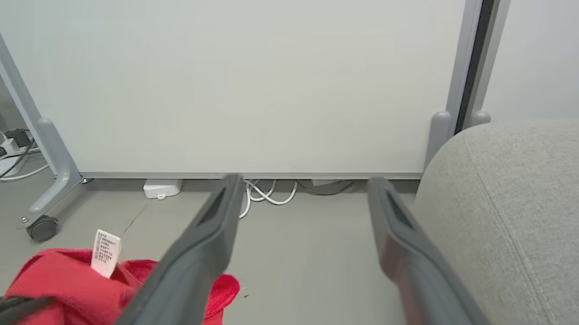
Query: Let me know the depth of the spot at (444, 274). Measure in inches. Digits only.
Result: 2.7
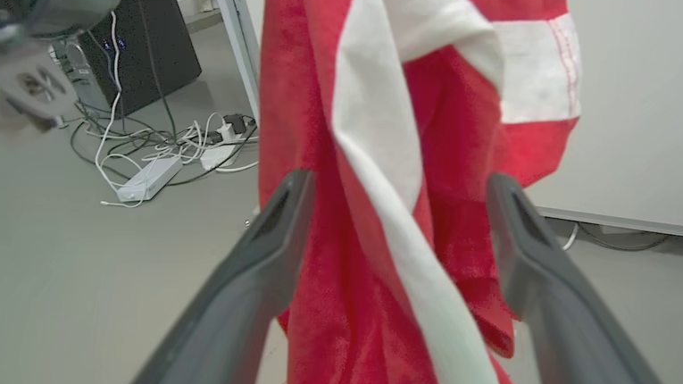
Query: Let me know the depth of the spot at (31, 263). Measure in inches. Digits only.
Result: 43.7
